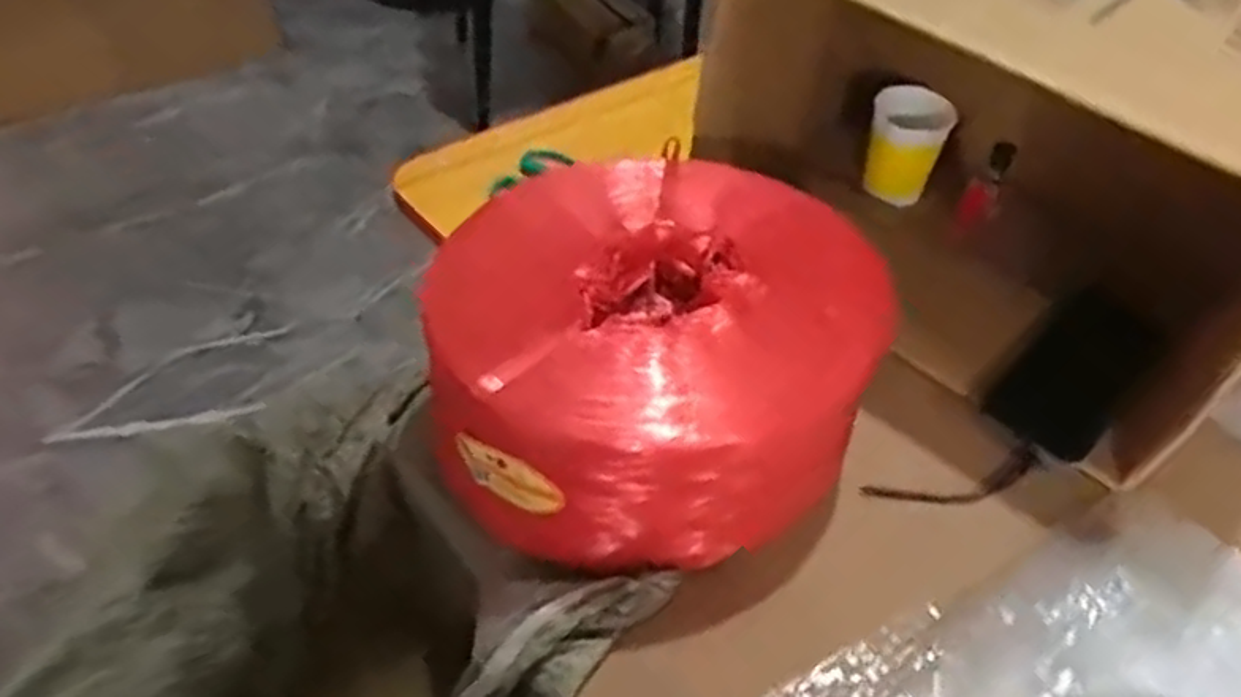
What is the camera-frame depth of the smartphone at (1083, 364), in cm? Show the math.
Edges: (1122, 304), (1024, 439)
Actual size parallel to the image plane ≈ 13.1 cm
Size in pixels = √((1122 - 1024)² + (439 - 304)²) = 167 px
Focal length ≈ 970 px
Distance from the camera = focal length · actual size / size in pixels = 970 · 13.1 / 167 = 76.1 cm
